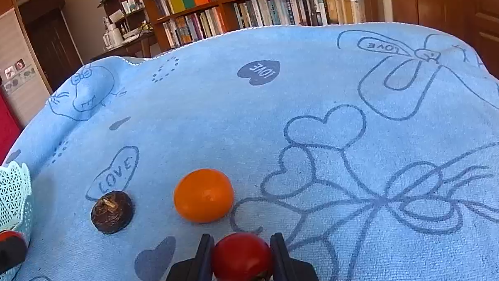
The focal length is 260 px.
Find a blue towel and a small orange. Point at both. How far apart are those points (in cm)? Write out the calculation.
Blue towel: at (402, 172), depth: about 16.0 cm
Small orange: at (203, 195), depth: about 16.4 cm
Difference in the image plane: about 14.2 cm
Depth difference = 16.4 - 16.0 = 0.4 cm
Distance = sqrt(difference in the image plane^2 + depth difference^2) = sqrt(14.2^2 + 0.4^2) = 14.2 cm
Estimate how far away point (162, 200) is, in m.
0.21
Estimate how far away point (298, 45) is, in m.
0.37
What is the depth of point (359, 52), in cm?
31.7
